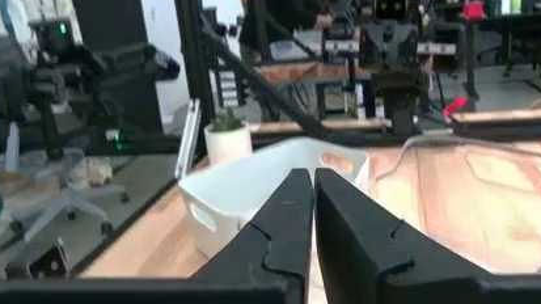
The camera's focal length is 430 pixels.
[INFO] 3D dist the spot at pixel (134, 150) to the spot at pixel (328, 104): 104.2 centimeters
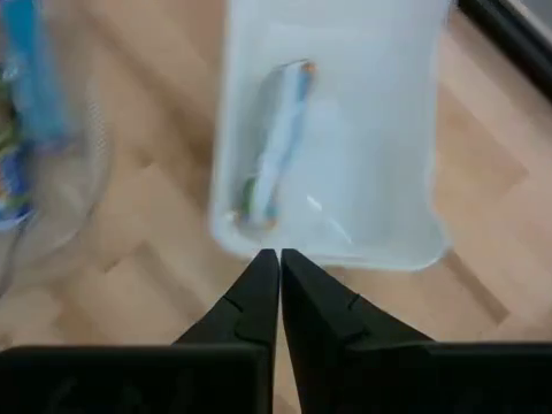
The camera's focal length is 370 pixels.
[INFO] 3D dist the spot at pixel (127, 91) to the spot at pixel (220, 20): 9.8 centimeters
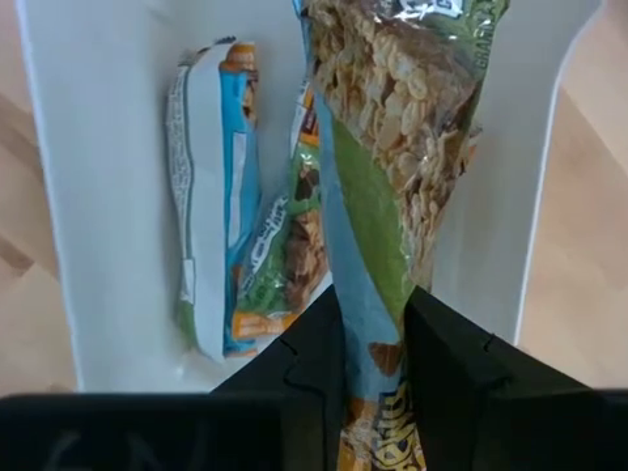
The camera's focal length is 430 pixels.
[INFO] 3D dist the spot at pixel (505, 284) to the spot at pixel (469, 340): 9.2 centimeters
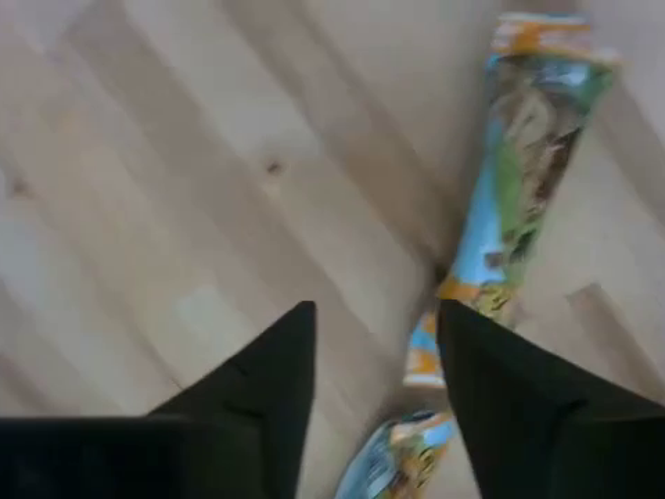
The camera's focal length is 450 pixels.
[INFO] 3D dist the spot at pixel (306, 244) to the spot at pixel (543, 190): 9.2 centimeters
